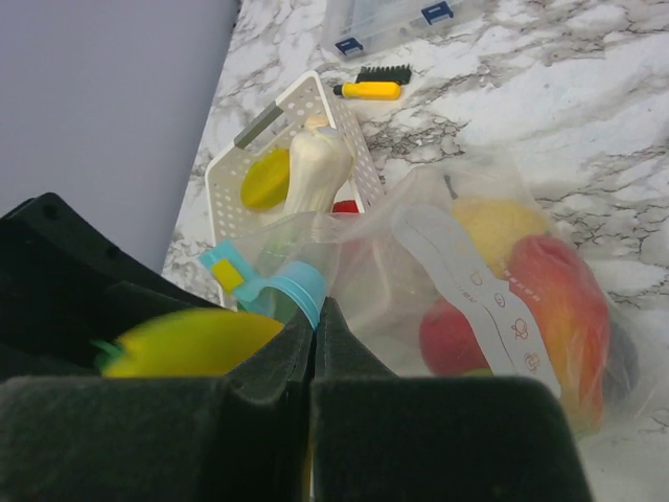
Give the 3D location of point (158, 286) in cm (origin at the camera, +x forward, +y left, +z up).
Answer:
(19.5, 8.5, -1.6)

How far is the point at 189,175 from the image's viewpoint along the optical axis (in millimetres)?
795

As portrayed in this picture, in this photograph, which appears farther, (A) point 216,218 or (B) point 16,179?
(B) point 16,179

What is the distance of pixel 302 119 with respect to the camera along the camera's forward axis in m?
0.50

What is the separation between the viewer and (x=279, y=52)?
25.48 inches

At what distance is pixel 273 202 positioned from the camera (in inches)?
21.45

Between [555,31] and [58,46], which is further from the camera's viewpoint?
[58,46]

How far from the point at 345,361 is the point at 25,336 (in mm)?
163

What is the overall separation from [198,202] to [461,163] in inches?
18.46

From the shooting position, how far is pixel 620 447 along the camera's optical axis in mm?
284

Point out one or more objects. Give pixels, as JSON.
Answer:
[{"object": "lemon", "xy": [500, 225]}]

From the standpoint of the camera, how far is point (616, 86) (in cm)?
33.5

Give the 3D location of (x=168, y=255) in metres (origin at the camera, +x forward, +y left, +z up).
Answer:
(0.726, 0.299, -0.004)

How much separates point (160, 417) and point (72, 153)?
2.484 ft

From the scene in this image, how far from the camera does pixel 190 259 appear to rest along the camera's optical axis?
0.68 meters

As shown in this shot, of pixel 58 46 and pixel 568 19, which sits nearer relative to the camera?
pixel 568 19

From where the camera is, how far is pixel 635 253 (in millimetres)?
303

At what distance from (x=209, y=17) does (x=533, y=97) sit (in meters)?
0.66
